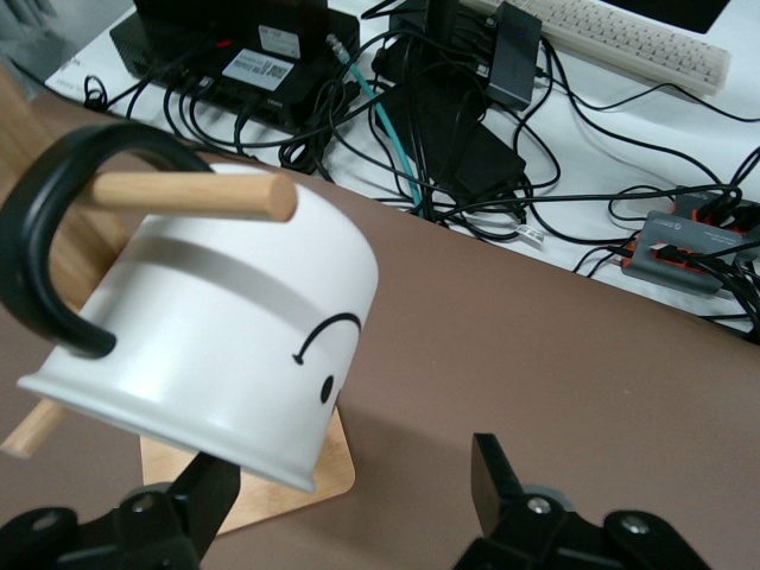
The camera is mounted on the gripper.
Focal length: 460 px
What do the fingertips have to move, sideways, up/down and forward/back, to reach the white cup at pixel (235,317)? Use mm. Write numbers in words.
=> left thirty millimetres, up fifty-eight millimetres, back thirty-four millimetres
